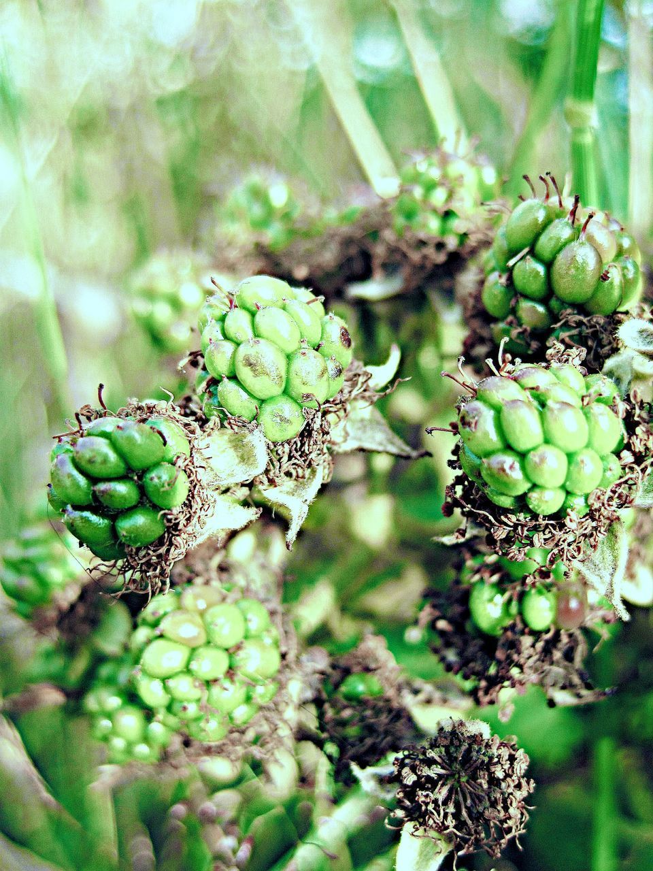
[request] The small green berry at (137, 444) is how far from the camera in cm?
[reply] 7.8 cm.
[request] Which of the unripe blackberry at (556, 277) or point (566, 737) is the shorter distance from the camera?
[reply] The unripe blackberry at (556, 277).
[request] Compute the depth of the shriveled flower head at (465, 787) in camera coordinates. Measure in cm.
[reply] 9.0 cm.
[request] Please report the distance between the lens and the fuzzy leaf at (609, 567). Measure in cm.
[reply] 8.3 cm.
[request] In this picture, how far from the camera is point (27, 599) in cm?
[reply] 11.2 cm.
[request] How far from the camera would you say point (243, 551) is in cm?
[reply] 10.8 cm.
